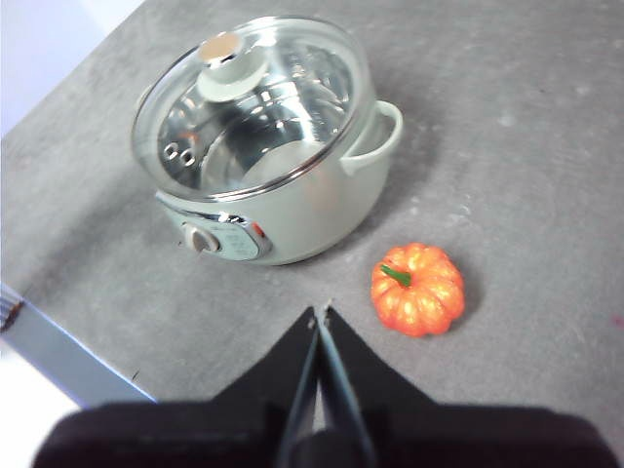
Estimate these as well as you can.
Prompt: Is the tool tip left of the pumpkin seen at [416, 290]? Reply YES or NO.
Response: YES

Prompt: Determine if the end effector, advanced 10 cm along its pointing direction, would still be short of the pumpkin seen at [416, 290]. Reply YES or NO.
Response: YES

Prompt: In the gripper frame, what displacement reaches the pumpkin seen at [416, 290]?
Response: 8.1 cm right / 10.5 cm down / 20.9 cm forward

